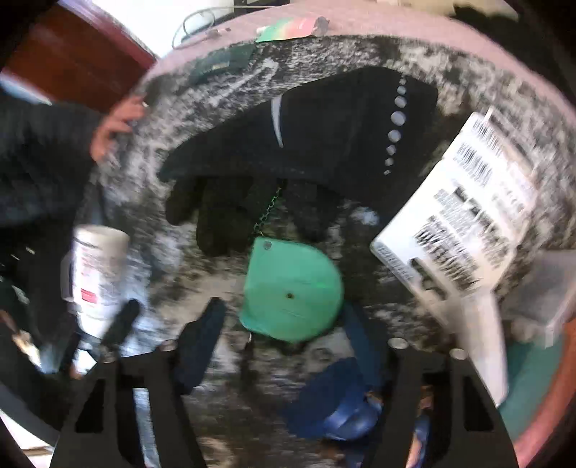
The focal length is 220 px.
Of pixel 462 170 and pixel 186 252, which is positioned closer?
pixel 462 170

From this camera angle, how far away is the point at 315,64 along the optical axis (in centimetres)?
12.6

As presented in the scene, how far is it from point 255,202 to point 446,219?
101mm

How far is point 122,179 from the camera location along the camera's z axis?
18.7 cm

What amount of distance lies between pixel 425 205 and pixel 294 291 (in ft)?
0.25

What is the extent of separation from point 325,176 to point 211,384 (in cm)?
14.4

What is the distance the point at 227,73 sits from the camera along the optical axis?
15.4cm

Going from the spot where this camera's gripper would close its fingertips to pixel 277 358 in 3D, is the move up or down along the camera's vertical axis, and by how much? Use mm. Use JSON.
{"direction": "down", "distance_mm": 26}

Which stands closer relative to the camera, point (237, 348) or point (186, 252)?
point (237, 348)

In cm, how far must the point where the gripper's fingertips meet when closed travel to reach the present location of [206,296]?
4.9

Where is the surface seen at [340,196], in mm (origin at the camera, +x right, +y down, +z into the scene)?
(31, -26, 112)

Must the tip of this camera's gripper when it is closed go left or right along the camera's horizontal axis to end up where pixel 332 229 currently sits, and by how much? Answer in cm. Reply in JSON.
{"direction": "right", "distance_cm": 2.5}

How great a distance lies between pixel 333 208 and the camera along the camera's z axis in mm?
113

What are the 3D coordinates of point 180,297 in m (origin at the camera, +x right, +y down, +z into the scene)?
(-0.069, 0.036, 0.136)

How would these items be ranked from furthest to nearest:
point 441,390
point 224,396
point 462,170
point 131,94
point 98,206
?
point 131,94, point 98,206, point 224,396, point 462,170, point 441,390

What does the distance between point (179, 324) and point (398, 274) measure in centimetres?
14.0

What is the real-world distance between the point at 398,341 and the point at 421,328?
1.12 inches

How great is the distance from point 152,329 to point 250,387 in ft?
0.29

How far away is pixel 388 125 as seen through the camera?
0.284 feet

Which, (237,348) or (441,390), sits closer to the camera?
(441,390)

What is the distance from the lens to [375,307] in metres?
0.10

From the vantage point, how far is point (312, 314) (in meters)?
0.10

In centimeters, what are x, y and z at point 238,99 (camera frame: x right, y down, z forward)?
(-3.5, -11.4, 14.4)

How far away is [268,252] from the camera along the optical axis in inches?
4.32

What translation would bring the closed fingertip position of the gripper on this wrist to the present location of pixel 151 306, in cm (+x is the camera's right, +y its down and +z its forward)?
(-10.3, 1.1, 1.5)

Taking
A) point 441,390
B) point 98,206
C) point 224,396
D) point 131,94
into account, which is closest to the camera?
point 441,390

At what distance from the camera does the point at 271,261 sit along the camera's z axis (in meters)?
0.11
